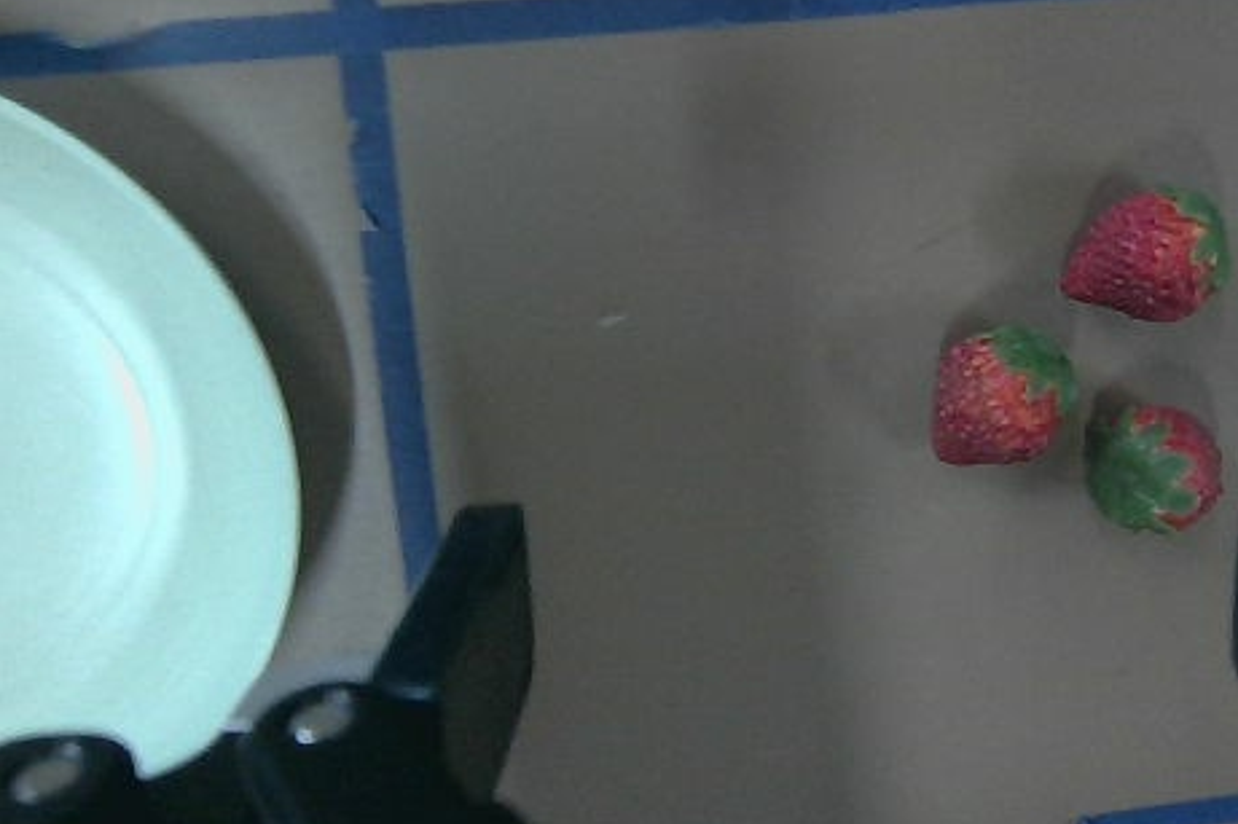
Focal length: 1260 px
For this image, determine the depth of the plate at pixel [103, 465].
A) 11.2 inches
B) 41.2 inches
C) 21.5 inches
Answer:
A) 11.2 inches
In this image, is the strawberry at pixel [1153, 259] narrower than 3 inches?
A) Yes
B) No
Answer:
A) Yes
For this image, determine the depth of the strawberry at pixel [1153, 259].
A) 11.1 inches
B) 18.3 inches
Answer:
A) 11.1 inches
